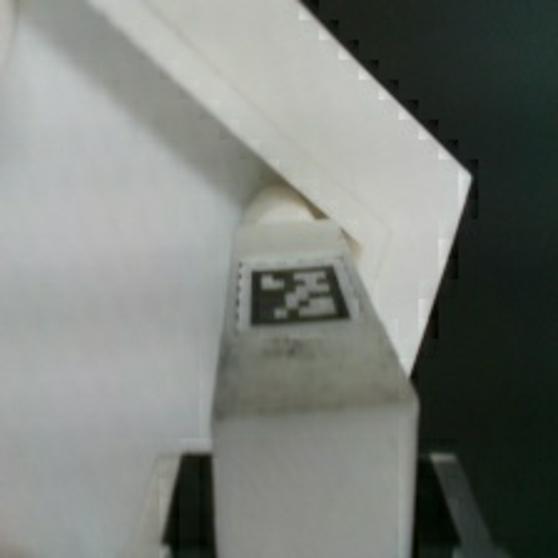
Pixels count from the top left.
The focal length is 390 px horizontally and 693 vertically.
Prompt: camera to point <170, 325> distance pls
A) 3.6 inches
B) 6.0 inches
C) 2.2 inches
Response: B

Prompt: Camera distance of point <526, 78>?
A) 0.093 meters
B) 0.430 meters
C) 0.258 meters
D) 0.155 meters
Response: D

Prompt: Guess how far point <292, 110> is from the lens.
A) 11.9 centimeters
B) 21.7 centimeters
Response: A

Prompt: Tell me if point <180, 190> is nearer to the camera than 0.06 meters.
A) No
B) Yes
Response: A

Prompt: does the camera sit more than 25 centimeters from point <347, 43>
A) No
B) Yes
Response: A

